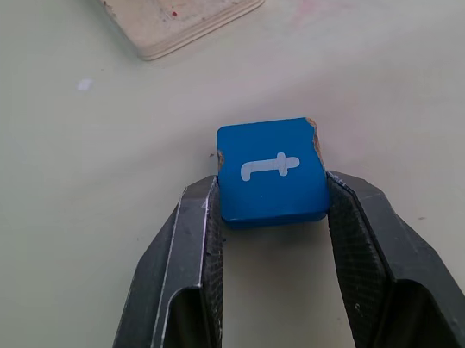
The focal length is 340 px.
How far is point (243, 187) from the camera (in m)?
0.10
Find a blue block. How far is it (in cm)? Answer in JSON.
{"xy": [271, 169], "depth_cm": 9.9}
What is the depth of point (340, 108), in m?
0.12
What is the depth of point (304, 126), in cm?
10.4
